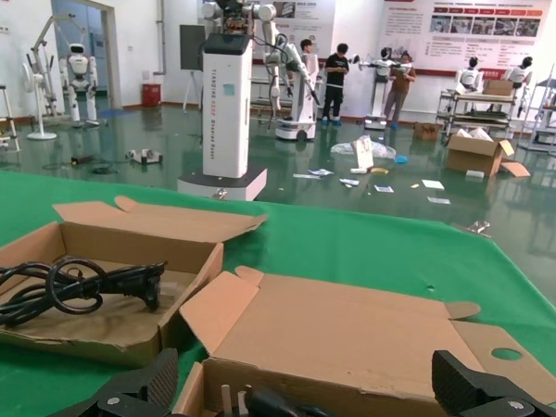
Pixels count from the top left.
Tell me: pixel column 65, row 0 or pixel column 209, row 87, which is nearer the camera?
Pixel column 209, row 87.

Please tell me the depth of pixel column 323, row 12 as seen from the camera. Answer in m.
About 6.51 m.

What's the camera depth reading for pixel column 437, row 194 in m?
About 3.66 m.

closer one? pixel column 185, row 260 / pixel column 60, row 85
Pixel column 185, row 260.

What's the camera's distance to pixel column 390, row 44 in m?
About 6.52 m.

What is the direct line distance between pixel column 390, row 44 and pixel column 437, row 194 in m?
About 4.03 m.

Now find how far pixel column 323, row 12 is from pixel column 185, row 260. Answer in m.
About 7.07 m.

